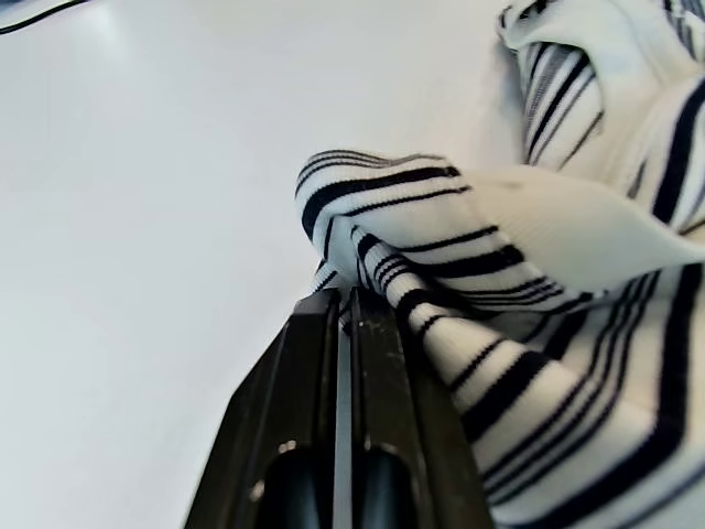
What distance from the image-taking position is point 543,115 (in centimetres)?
14.5

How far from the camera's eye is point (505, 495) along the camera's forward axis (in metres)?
0.062

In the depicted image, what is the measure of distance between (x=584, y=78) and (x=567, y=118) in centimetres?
2.2

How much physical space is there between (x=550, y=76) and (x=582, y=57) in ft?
0.046

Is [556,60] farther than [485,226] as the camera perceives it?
Yes

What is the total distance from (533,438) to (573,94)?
14.7 cm

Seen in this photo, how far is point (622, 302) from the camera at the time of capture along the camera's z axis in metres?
0.081

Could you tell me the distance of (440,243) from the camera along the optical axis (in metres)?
0.076

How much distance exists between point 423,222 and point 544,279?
32 millimetres

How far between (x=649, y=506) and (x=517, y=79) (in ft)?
0.574

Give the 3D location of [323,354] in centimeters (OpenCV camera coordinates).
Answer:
(-0.6, 1.4, 6.3)

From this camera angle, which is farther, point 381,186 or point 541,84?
point 541,84

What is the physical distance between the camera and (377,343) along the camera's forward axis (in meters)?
0.064

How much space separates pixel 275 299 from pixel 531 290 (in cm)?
7.2

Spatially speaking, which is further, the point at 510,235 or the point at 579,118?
the point at 579,118

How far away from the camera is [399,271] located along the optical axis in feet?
0.258

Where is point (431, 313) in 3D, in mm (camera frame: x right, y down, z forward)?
(16, 7, 71)

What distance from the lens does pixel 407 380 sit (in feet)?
0.188

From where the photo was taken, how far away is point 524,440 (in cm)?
6.2

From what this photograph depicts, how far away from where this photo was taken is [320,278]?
0.319 ft

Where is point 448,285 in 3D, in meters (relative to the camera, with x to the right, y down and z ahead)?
(0.023, 0.001, 0.080)
